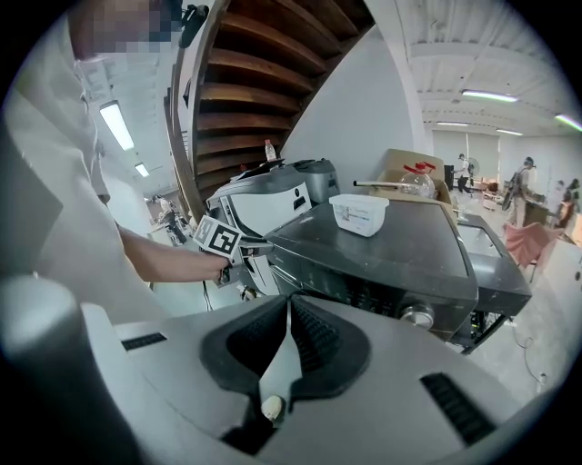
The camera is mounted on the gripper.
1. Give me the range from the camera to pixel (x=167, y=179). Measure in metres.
Looks like 3.040 metres.
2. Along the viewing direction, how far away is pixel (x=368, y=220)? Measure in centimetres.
The depth is 32.3 centimetres.
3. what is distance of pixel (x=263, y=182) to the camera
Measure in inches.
Maybe 27.0 inches.
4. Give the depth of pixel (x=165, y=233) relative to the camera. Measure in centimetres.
Somewhere near 301.8 centimetres.
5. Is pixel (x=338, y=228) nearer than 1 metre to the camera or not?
Yes
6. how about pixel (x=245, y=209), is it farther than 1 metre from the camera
No
